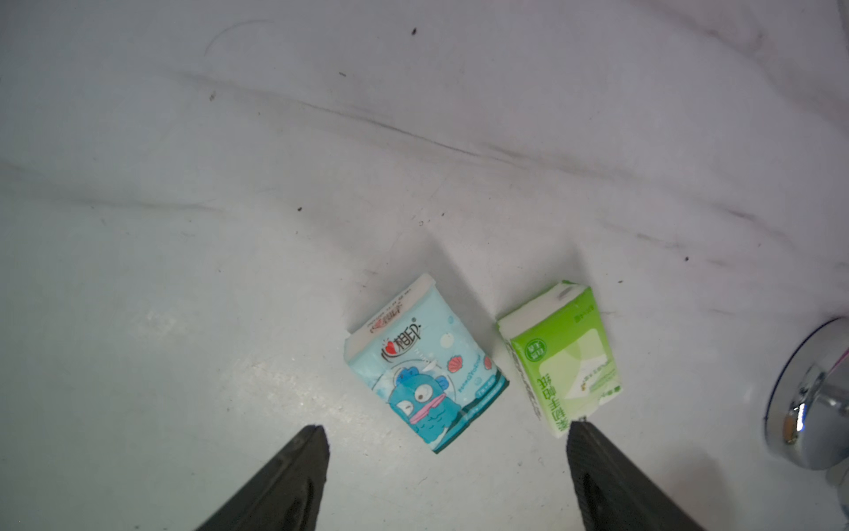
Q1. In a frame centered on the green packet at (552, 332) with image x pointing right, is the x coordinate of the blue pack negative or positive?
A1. Negative

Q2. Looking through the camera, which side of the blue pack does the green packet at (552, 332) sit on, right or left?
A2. Right

